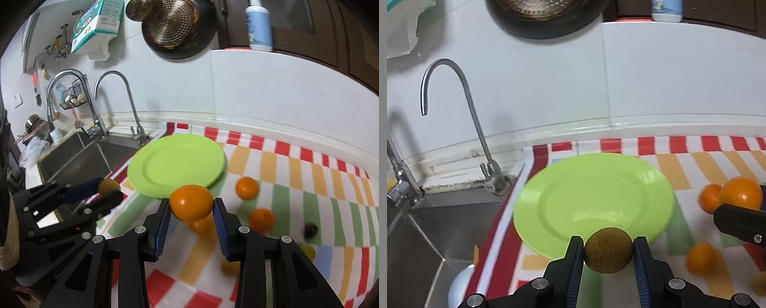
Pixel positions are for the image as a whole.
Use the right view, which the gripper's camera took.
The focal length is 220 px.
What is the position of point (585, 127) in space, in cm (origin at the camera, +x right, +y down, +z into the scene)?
(1.7, -5.2, 43.5)

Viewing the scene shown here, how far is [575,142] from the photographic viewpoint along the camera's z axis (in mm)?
431

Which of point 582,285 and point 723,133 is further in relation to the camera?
point 723,133

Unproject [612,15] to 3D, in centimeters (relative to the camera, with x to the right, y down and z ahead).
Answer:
(6.0, -28.3, 37.8)

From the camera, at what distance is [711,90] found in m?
0.368

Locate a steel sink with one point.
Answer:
(392, 252)

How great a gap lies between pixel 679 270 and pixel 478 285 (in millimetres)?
234

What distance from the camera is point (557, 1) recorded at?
0.939ft

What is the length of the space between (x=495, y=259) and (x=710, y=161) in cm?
38.5

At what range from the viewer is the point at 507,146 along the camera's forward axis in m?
0.453

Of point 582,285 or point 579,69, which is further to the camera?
point 579,69

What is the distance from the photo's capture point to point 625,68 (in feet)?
1.221

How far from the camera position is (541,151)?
43.8 centimetres

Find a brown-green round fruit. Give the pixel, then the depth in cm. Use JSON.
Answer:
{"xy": [609, 250], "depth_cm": 10.5}

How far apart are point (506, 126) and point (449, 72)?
0.596ft

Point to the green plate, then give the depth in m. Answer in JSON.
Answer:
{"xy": [593, 202], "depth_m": 0.301}

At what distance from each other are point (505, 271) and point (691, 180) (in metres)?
0.299

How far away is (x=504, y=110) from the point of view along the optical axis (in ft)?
1.409

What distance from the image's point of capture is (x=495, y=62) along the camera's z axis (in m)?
0.380

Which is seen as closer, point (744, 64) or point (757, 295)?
point (757, 295)
